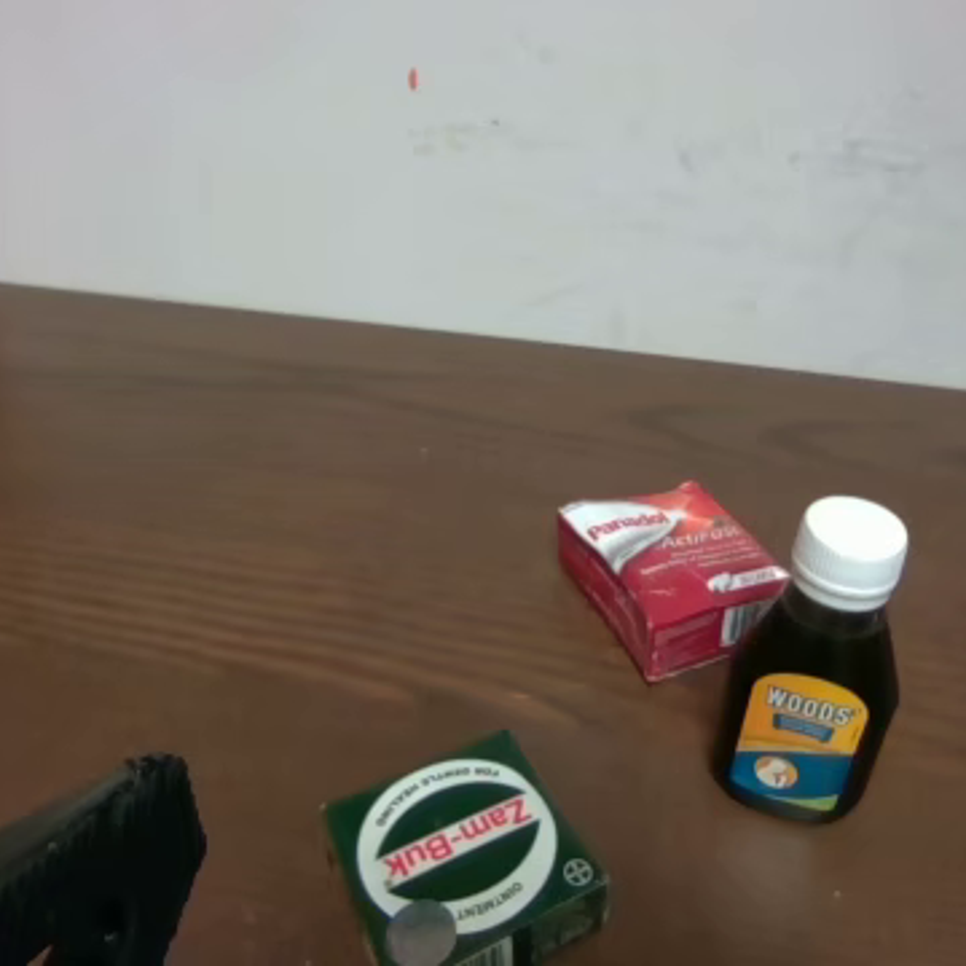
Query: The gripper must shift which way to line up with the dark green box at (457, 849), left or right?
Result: Relative to my fingers, the dark green box at (457, 849) is on my left.
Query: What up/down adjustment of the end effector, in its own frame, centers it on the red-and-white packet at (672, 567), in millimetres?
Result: The up/down offset of the red-and-white packet at (672, 567) from the tool axis, in the gripper's frame, is 111mm down.
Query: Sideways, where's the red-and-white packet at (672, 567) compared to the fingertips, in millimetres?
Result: Measured left/right from the fingertips, the red-and-white packet at (672, 567) sits 32mm right.
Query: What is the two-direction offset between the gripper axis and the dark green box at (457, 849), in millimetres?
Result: In the gripper frame, pointing the fingers straight at the dark green box at (457, 849) calls for a shift of 37mm left and 127mm down.
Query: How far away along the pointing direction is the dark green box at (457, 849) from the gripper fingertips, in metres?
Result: The dark green box at (457, 849) lies ahead of the gripper tips, along the gripper axis, by 0.103m.
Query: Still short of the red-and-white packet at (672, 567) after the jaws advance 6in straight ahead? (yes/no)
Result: Yes
